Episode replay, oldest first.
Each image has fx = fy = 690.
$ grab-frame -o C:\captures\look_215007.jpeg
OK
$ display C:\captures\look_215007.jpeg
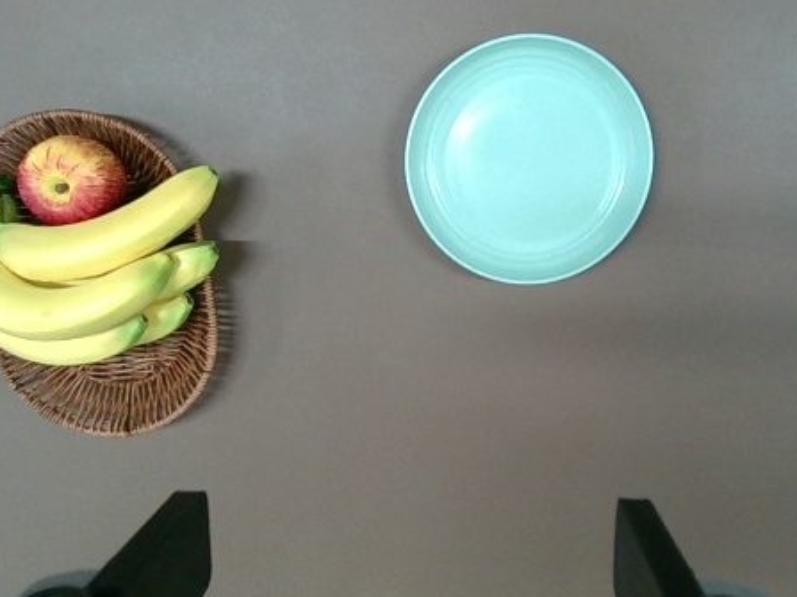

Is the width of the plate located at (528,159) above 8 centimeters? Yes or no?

yes

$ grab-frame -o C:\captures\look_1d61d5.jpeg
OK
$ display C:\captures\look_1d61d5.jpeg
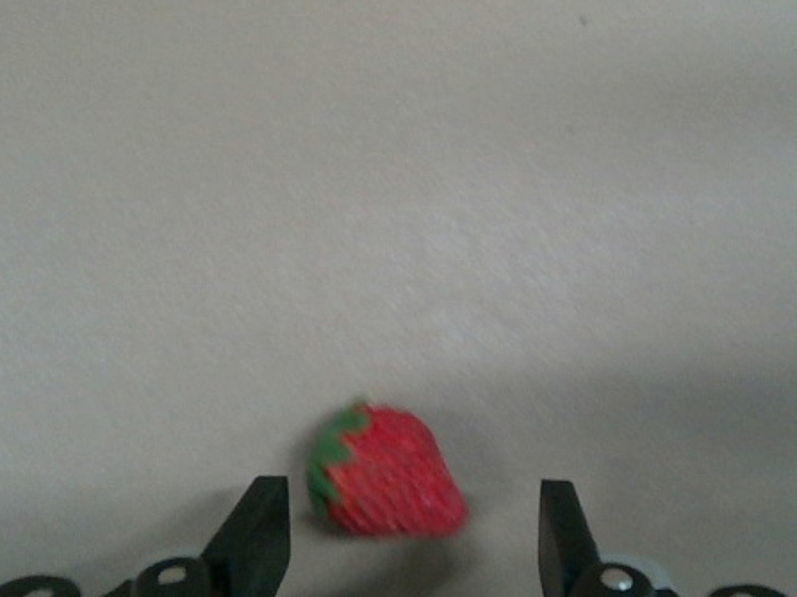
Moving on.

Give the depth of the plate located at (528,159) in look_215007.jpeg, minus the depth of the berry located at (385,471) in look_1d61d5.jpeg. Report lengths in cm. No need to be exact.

40 centimeters

